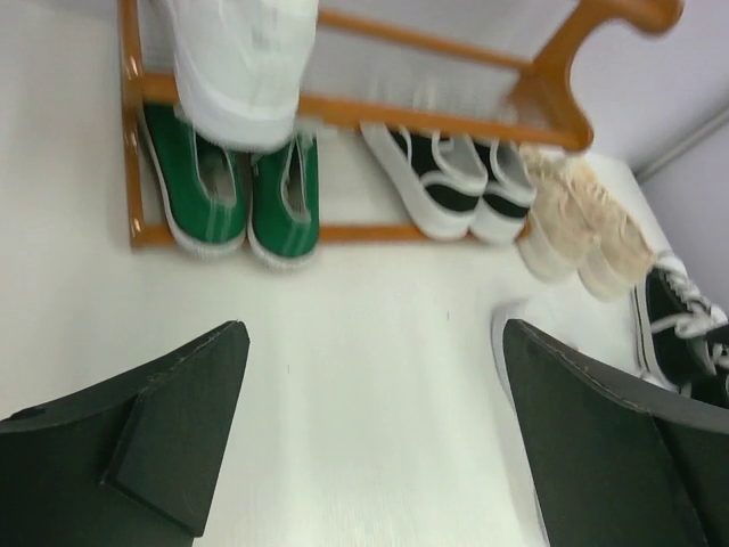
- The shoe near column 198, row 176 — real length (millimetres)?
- 126 millimetres.
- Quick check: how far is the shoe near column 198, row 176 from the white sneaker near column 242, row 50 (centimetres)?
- 15.0 centimetres.
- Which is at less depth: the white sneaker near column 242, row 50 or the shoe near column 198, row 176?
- The white sneaker.
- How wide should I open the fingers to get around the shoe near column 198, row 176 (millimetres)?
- 72 millimetres.
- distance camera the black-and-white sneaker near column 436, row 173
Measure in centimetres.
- 49.8 centimetres.
